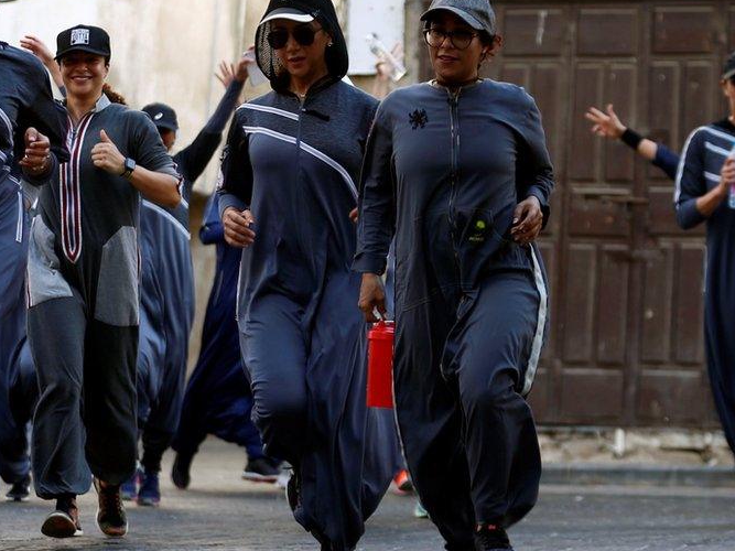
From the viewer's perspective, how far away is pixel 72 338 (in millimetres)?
7731

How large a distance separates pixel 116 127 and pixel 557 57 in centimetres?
819

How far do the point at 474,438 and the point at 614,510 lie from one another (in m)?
5.05

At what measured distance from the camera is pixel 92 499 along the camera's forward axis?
433 inches

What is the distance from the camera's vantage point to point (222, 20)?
20.3 meters

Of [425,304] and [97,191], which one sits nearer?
[425,304]

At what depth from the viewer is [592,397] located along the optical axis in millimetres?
15519

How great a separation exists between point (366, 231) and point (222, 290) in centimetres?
549

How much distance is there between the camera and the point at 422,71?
1640 centimetres

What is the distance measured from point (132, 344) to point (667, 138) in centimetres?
818

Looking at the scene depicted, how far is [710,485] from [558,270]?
82.4 inches

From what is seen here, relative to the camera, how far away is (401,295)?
21.4 ft

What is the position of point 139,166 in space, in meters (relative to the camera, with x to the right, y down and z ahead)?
(-0.86, -0.41, 7.74)

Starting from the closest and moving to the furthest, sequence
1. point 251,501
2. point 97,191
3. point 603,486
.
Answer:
1. point 97,191
2. point 251,501
3. point 603,486

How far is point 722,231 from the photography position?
10.4m

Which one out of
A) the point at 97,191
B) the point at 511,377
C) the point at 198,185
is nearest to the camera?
the point at 511,377

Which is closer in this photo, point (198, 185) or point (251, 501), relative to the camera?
point (251, 501)

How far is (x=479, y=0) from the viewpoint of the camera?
652 centimetres

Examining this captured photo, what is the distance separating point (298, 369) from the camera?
6.52 m

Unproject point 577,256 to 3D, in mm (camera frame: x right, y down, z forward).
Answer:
(1588, -146, 15565)

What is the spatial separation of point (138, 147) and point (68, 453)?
121 cm

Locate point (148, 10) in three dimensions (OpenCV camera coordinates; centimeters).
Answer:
(-216, -261, 2028)

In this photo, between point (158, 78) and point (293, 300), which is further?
point (158, 78)
